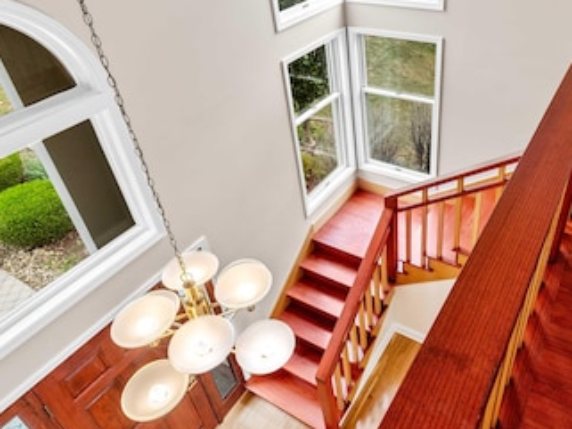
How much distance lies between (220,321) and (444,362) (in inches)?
56.9

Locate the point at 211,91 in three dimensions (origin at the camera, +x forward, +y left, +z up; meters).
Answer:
(3.41, 0.51, 0.90)

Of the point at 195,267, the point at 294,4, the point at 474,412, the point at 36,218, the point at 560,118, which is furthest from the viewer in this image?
the point at 294,4

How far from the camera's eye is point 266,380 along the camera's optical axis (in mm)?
4628

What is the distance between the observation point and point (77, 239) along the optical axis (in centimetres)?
316

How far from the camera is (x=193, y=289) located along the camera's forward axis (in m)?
2.17

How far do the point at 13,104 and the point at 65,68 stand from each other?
1.03 feet

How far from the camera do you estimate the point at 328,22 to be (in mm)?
4312

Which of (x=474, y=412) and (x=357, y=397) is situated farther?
(x=357, y=397)

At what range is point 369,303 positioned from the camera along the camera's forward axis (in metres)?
3.67

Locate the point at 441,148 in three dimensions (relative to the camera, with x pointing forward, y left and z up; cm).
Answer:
(465, -166, 70)

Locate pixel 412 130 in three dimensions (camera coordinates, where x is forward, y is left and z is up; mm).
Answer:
(4867, -1413, 931)

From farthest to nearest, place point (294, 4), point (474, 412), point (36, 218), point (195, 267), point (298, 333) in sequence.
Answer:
point (298, 333) > point (294, 4) > point (36, 218) > point (195, 267) > point (474, 412)

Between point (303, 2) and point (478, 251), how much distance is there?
12.7 feet

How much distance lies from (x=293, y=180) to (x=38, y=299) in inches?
91.1

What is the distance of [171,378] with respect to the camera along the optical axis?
7.31 feet

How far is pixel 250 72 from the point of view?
369cm

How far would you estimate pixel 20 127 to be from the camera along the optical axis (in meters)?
2.60

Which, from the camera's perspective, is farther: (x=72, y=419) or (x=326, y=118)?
(x=326, y=118)

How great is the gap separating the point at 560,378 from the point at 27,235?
9.21 feet

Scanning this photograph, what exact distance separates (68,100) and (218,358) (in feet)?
5.53

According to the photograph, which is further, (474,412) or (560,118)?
(560,118)

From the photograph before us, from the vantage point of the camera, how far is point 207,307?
2.27 m
